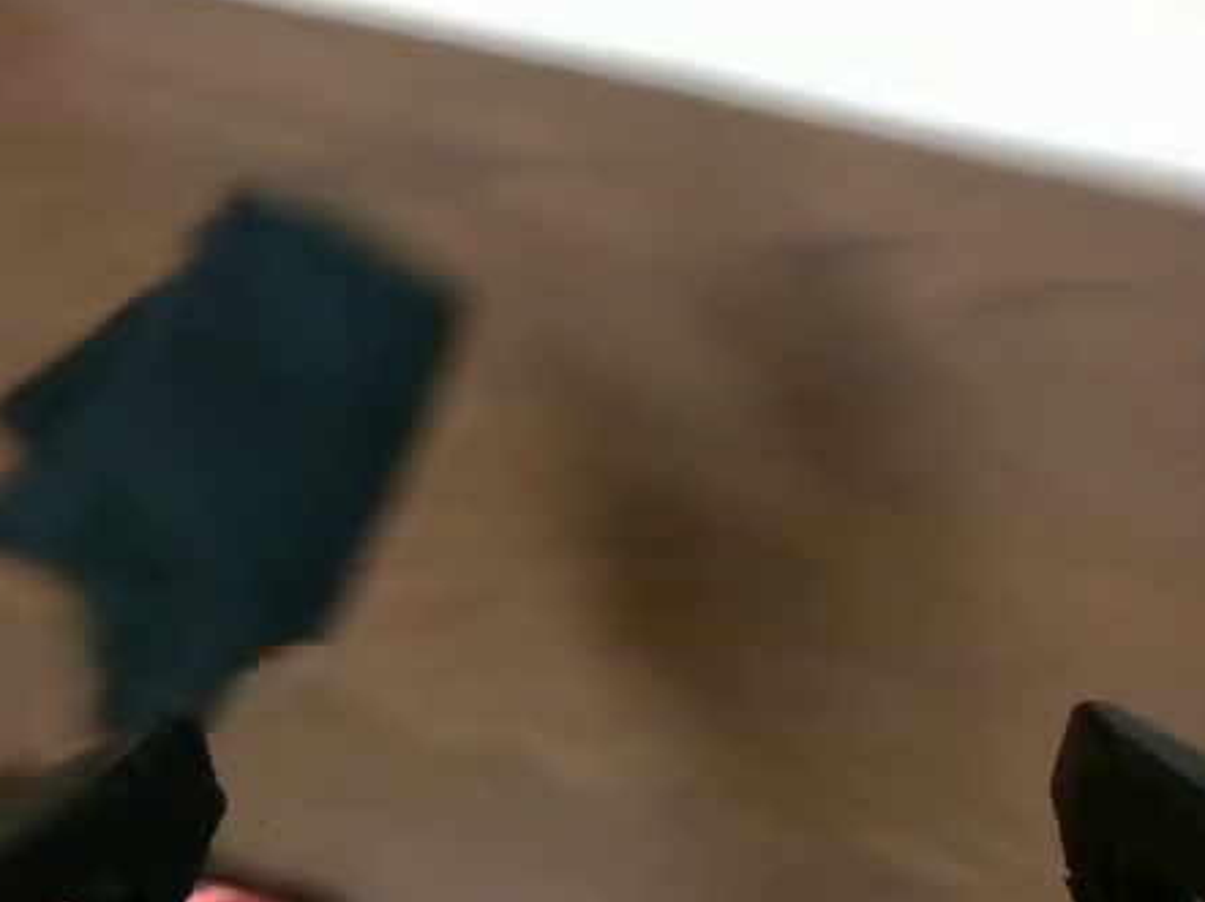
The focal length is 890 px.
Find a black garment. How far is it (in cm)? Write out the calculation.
Location: (216, 426)
Endpoints: (78, 586), (429, 284)
Apparent span = sqrt((429 - 78)^2 + (586 - 284)^2) = 463 px
True span: about 17.7 cm
Distance = focal length * true span / apparent span = 890 * 17.7 / 463 = 34.0 cm
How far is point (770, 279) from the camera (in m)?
0.41
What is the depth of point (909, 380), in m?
0.39
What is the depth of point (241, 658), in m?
0.33
